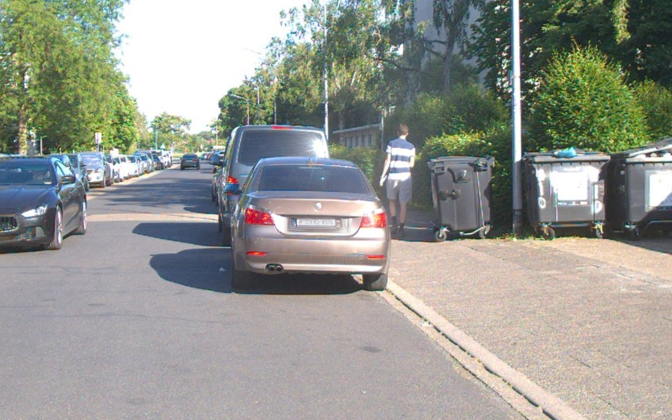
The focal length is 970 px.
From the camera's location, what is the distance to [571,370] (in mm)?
7047

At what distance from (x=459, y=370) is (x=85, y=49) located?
6421 cm

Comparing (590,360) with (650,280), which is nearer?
(590,360)

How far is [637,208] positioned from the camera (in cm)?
1529

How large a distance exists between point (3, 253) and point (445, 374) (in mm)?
9985

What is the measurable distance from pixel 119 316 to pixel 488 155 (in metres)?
9.33

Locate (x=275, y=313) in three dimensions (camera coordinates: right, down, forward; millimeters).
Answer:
(-578, 944, 9367)

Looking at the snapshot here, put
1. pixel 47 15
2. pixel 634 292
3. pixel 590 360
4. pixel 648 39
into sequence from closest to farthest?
1. pixel 590 360
2. pixel 634 292
3. pixel 648 39
4. pixel 47 15

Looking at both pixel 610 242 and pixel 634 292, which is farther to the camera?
pixel 610 242

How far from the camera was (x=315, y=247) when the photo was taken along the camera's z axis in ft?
33.7

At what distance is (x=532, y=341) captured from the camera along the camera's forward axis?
321 inches

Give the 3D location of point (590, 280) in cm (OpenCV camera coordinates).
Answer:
(284, 74, 1118)

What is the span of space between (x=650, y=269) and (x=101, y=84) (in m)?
61.1

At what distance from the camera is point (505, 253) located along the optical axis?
1402 cm

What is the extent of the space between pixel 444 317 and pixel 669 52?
4069 centimetres

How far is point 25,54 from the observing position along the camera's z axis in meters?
66.4

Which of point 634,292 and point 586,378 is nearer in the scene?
point 586,378

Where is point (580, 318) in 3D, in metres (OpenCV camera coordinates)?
(2.16, 0.91, 8.88)

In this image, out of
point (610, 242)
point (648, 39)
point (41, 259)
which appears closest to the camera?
point (41, 259)

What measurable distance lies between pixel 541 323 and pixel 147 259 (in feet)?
22.8

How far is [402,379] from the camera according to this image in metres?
6.77

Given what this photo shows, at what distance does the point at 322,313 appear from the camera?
9.49 m

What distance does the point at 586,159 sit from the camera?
15474 mm
